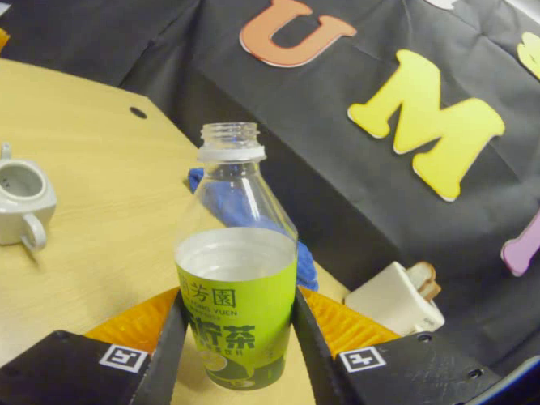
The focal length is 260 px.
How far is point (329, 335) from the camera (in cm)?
8.5
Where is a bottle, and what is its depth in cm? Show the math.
Pixel: (236, 231)
Edges: (174, 253), (296, 258)
Size in the image = sqrt((296 - 174)^2 + (258 - 253)^2) = 122 px
Actual size: about 5.6 cm
Distance = focal length * actual size / size in the image = 260 * 5.6 / 122 = 11.9 cm
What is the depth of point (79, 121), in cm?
47.8
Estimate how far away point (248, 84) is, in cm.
73.7
